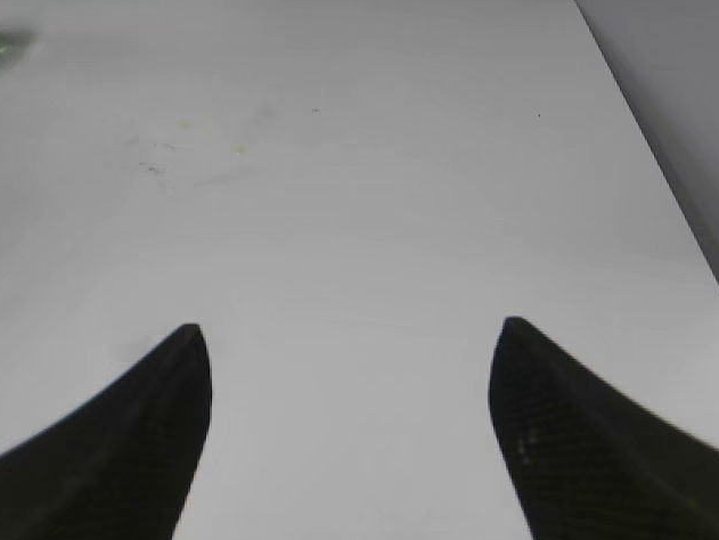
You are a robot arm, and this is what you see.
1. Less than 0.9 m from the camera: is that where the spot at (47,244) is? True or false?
true
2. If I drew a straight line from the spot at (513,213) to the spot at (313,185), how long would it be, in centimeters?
approximately 14.5 cm
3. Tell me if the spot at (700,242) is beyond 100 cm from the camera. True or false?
false
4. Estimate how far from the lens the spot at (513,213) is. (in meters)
approximately 0.396 m
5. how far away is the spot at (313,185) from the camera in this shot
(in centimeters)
approximately 40.9 cm
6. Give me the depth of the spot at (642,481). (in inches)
approximately 2.7 in
